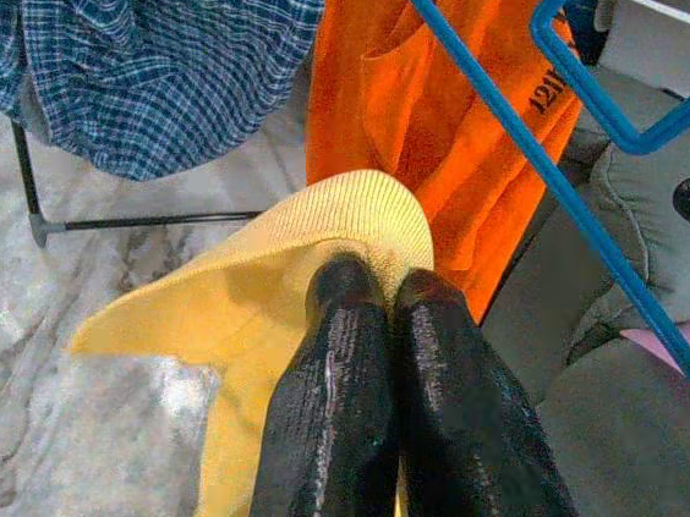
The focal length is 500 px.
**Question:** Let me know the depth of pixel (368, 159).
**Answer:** approximately 52.2 cm

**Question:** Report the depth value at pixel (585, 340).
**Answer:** approximately 56.7 cm

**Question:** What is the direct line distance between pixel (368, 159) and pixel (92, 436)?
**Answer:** approximately 54.0 cm

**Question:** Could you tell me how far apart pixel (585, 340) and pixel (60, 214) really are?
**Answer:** approximately 87.0 cm

